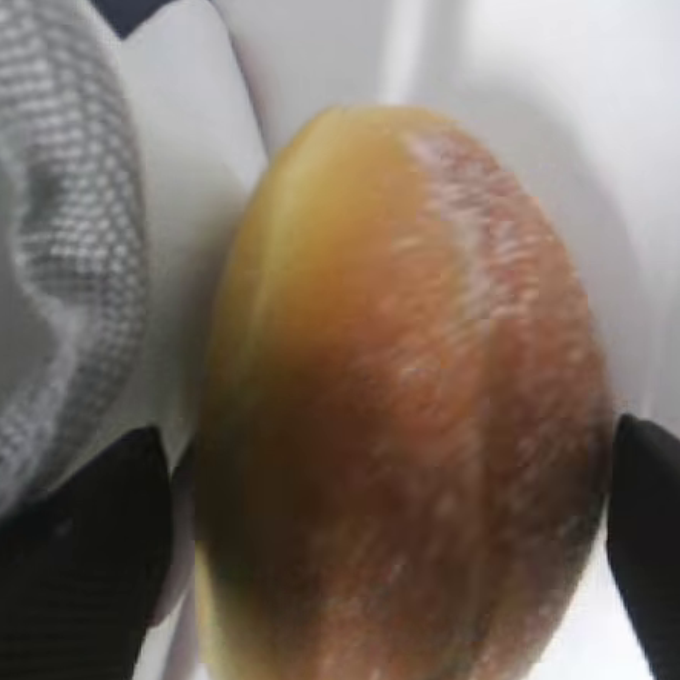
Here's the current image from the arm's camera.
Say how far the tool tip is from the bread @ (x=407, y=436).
27 mm.
